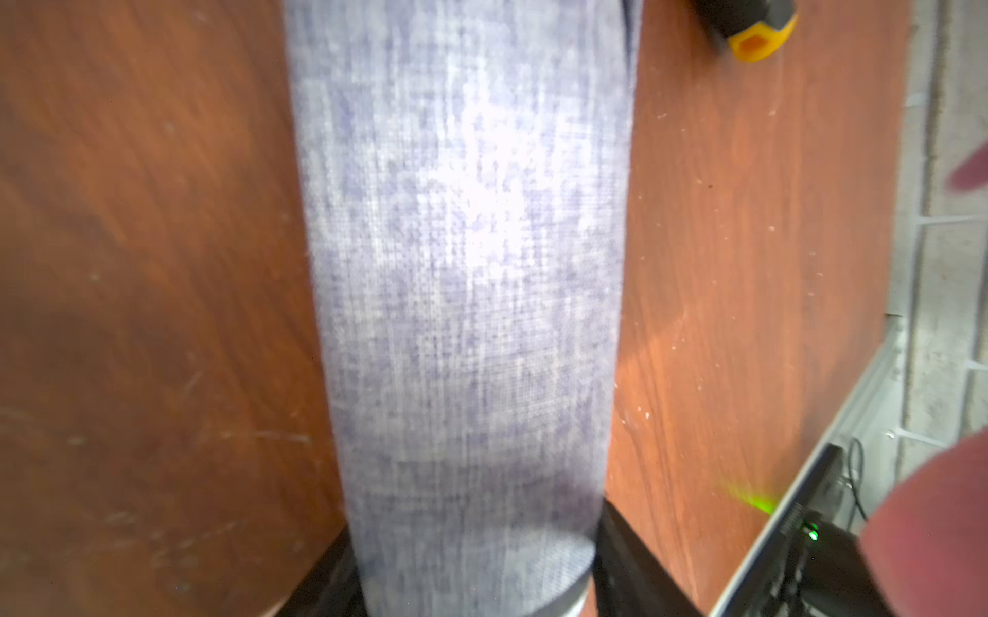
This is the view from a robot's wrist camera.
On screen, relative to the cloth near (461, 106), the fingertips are lower.
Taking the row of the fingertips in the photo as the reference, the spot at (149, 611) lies below it.
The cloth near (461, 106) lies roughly 9.1 cm from the fingertips.
